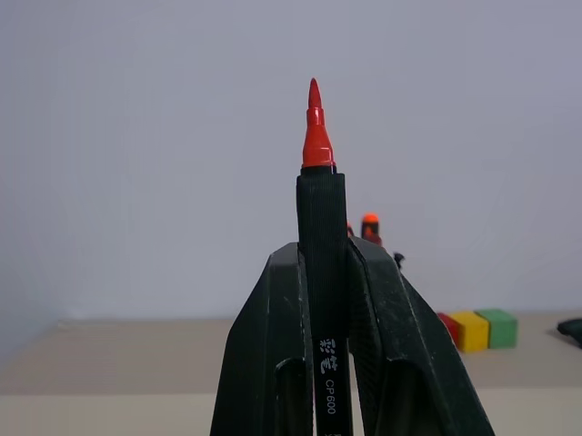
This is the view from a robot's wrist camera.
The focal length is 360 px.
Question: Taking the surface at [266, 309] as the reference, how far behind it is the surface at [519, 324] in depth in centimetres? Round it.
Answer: 48cm

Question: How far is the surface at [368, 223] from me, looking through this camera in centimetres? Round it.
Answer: 47cm

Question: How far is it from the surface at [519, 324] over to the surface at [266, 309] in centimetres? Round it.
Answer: 62cm

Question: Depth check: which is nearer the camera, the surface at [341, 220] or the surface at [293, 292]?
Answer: the surface at [293, 292]

